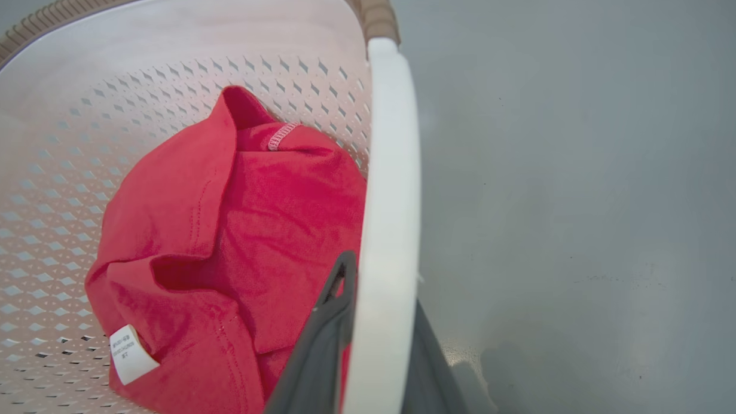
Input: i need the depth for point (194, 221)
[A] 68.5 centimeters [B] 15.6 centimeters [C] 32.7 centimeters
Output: B
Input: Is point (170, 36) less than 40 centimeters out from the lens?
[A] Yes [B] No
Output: A
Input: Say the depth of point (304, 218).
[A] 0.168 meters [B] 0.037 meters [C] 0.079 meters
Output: A
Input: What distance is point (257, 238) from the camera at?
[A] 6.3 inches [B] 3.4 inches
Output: A
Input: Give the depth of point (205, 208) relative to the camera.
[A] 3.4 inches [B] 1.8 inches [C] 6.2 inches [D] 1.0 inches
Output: C
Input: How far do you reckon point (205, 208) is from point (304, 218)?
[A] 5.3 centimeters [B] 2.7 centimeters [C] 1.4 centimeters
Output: A
